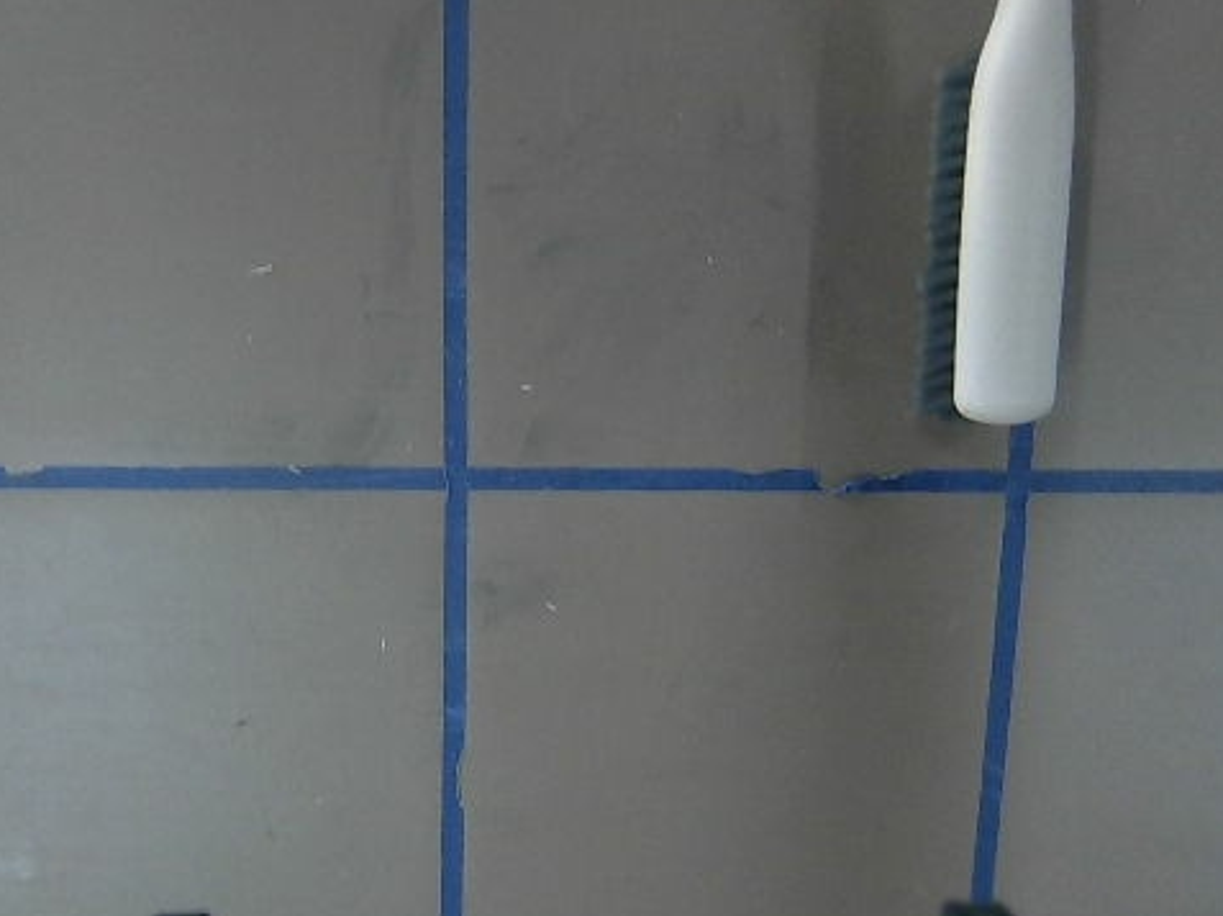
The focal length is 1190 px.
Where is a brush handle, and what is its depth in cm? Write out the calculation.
Location: (1021, 119)
Opposite edges: (968, 150), (1071, 157)
Apparent size = sqrt((1071 - 968)^2 + (157 - 150)^2) = 103 px
Physical size ≈ 3.7 cm
Depth = focal length * physical size / apparent size = 1190 * 3.7 / 103 = 42.7 cm
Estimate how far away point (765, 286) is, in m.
0.49
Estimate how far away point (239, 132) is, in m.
0.48
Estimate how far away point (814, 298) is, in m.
0.49
